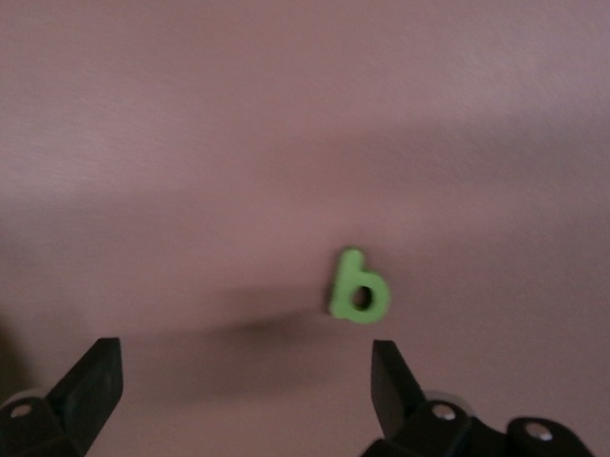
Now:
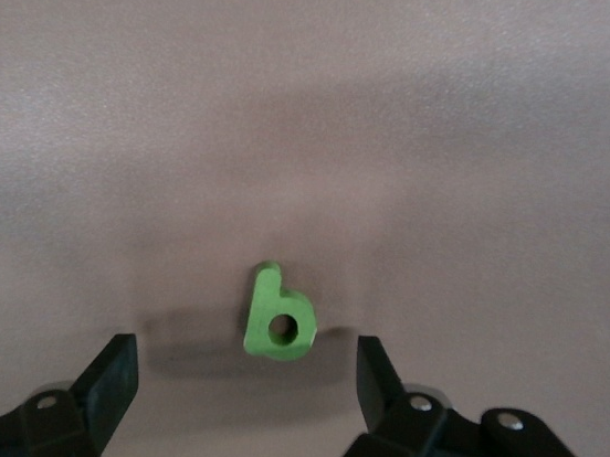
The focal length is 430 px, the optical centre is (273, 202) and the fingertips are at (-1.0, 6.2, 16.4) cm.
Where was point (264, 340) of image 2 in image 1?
[346, 306]
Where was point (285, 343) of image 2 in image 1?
[364, 310]
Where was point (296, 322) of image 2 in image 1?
[374, 294]
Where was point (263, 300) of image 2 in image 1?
[347, 274]
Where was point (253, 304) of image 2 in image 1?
[338, 276]
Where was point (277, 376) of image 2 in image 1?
[356, 338]
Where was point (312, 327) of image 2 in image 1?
[387, 298]
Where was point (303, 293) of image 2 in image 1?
[379, 271]
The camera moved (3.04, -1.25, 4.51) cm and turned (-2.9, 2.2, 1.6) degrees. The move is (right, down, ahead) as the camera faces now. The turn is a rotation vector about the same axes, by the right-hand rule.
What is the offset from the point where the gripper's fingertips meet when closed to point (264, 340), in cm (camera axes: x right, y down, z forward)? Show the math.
Same point in image 1: (346, 306)
Lens distortion: small
Without the rotation = (346, 306) rotated by (2.9, -2.2, -1.6) degrees = (331, 281)
Parallax in x = 331 - 264 = 67 px
Pixels from centre = 331 - 273 = 58 px
Depth = (focal length * move right - pixels from centre * move ahead) / parallax = (430 * 3.04 - 58 * 4.51) / 67 = (1307.2 - 261.58) / 67 = 1045.62 / 67 = 15.6 cm
Right of the camera = (x - centre x) * depth / focal length = (264 - 273) * 15.6 / 430 = -0.3 cm
Down from the camera = (y - centre y) * depth / focal length = (340 - 202) * 15.6 / 430 = 5.0 cm
Offset = (right, down, depth) - fingertips = (-0.3, 5.0, 15.6) - (-1.0, 6.2, 16.4) = (0.7, -1.2, -0.8) cm
Would the fingertips close on that exact spot? maybe
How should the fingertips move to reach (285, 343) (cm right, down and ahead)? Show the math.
Same point in image 1: (364, 310)
Lens distortion: small
Without the rotation = (364, 310) rotated by (2.9, -2.2, -1.6) degrees = (349, 284)
Parallax in x = 349 - 285 = 64 px
Pixels from centre = 349 - 273 = 76 px
Depth = (focal length * move right - pixels from centre * move ahead) / parallax = (430 * 3.04 - 76 * 4.51) / 64 = (1307.2 - 342.76) / 64 = 964.44 / 64 = 15.1 cm
Right of the camera = (x - centre x) * depth / focal length = (285 - 273) * 15.1 / 430 = 0.4 cm
Down from the camera = (y - centre y) * depth / focal length = (343 - 202) * 15.1 / 430 = 5.0 cm
Offset = (right, down, depth) - fingertips = (0.4, 5.0, 15.1) - (-1.0, 6.2, 16.4) = (1.4, -1.2, -1.3) cm
Would the fingertips close on that exact spot? maybe
